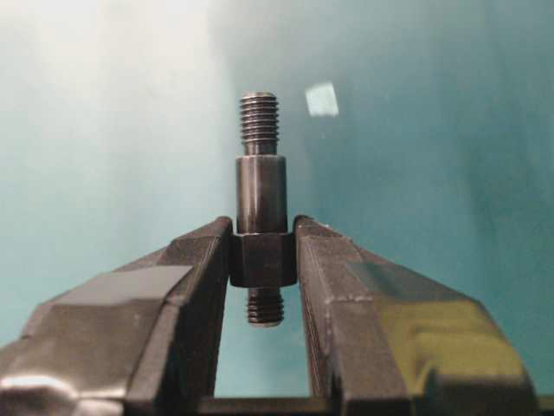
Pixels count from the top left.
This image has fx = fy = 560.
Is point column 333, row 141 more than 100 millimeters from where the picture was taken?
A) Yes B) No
A) Yes
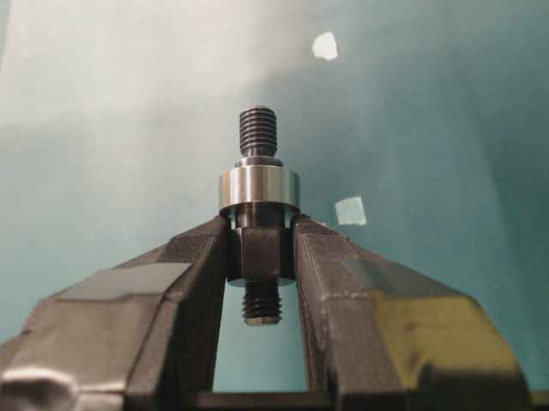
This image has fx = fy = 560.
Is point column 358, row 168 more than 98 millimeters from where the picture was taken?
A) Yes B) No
A) Yes
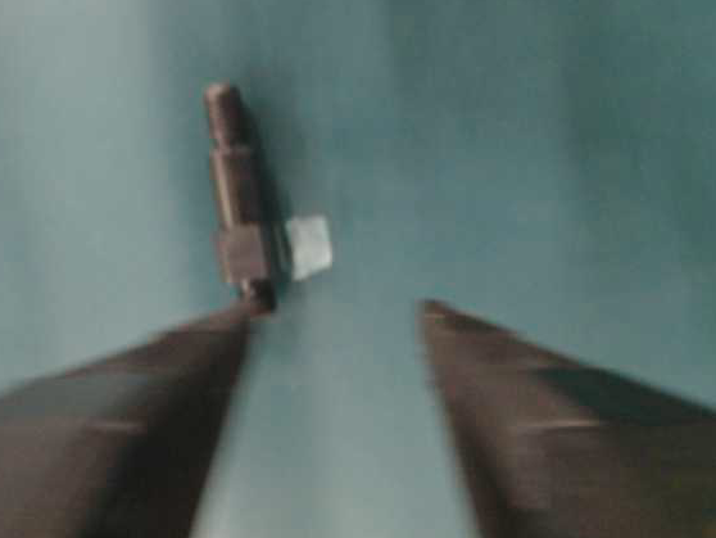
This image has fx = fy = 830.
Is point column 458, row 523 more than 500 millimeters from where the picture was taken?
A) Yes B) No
B) No
